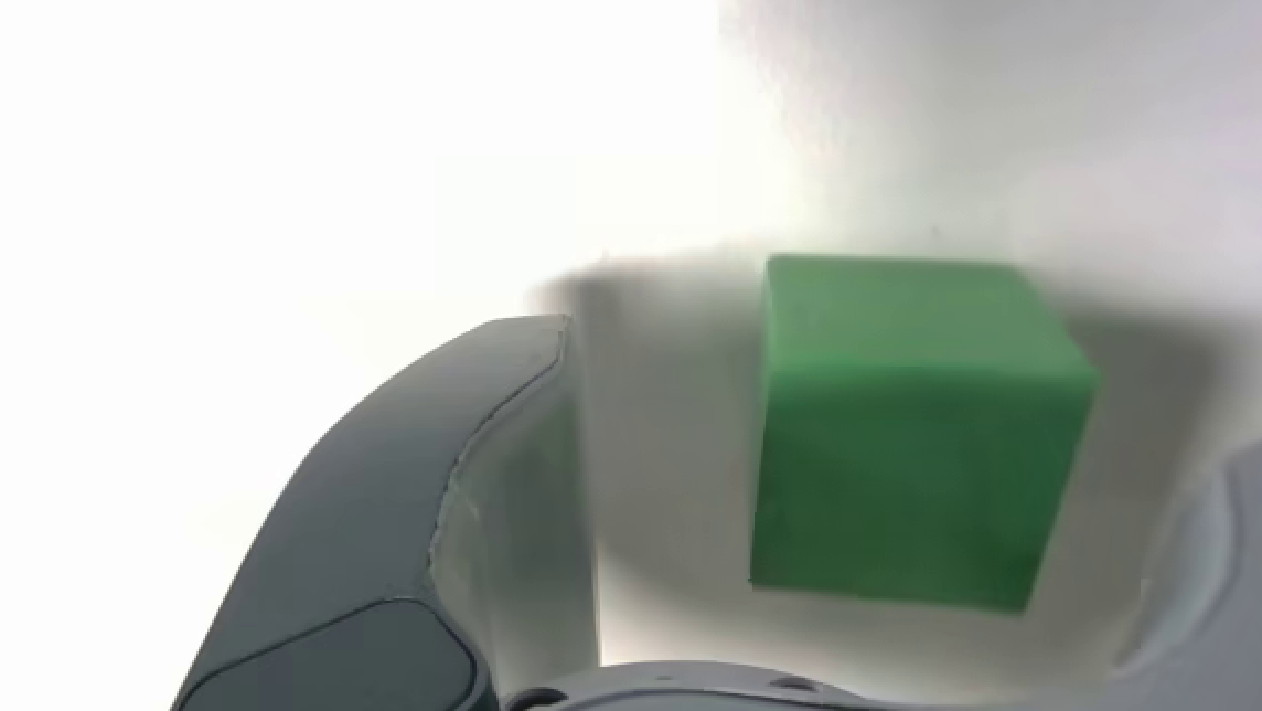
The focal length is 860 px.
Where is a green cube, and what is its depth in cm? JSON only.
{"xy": [925, 389], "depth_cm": 10.9}
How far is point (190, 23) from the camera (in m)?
0.14
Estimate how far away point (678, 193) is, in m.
0.14
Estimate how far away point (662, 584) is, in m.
0.19
